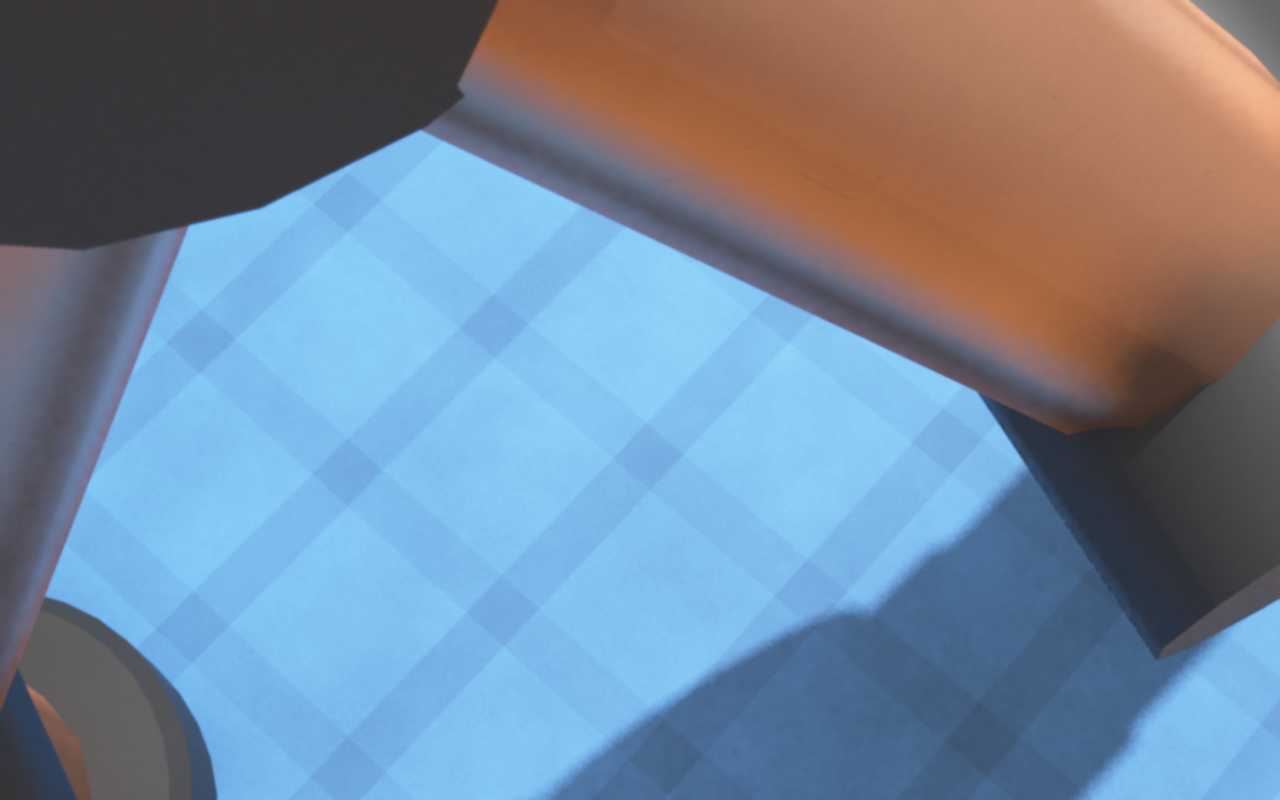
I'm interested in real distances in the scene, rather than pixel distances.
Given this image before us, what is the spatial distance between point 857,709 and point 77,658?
7.08 inches

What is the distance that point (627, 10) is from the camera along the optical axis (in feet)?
0.562

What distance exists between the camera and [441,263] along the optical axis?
0.494 metres

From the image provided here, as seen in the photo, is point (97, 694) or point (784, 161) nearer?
point (784, 161)

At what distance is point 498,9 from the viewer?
0.167 meters

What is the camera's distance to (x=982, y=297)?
0.222 metres

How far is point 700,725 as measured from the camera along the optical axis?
1.482 feet

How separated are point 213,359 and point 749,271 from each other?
0.294 metres

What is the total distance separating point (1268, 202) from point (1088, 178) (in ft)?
0.125

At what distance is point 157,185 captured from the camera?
16.3cm

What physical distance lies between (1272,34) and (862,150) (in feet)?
0.314

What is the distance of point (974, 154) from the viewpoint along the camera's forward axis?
203mm

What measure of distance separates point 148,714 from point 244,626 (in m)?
0.047

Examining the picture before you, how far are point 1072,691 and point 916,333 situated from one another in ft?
0.809

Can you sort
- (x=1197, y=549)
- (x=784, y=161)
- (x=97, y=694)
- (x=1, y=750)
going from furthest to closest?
(x=97, y=694) → (x=1, y=750) → (x=1197, y=549) → (x=784, y=161)

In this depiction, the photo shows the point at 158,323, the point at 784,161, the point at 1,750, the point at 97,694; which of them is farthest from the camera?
the point at 158,323

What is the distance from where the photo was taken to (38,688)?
1.377 feet

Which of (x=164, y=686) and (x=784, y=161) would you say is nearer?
(x=784, y=161)

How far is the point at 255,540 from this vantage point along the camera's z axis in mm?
468

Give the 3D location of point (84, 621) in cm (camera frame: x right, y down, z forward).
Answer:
(-12.4, 5.0, 42.7)

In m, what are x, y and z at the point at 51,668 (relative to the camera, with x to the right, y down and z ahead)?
(-0.130, 0.059, 0.421)

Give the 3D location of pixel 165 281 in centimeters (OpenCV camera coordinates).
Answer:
(-5.5, -1.4, 22.2)

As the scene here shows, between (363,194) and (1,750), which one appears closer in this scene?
(1,750)
